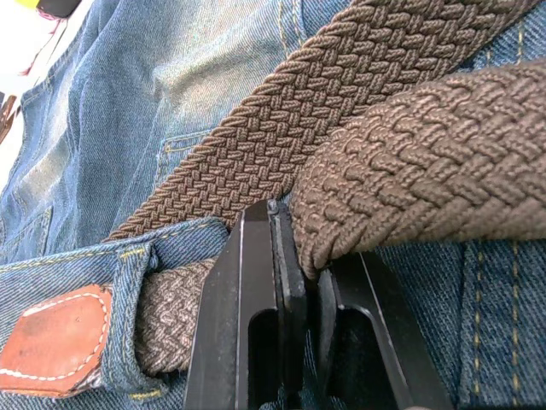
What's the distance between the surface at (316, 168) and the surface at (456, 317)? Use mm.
46 millimeters

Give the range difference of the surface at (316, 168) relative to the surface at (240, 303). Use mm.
24 millimeters

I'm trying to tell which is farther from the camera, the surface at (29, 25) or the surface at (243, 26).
the surface at (29, 25)

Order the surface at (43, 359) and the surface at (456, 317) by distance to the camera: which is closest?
the surface at (456, 317)

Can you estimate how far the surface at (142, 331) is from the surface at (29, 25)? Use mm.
595 millimeters

